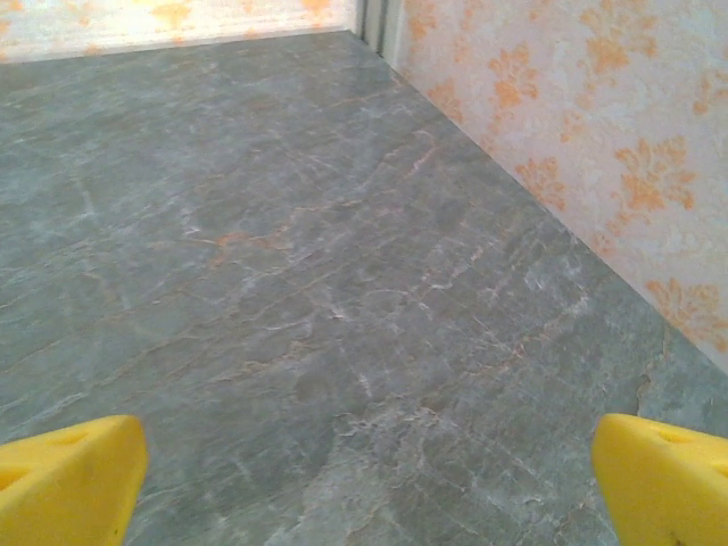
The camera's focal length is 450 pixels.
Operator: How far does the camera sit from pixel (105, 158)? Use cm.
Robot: 29.3 cm.
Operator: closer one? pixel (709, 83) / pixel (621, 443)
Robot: Pixel (621, 443).
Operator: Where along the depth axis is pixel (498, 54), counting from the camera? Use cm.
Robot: 36.5 cm.
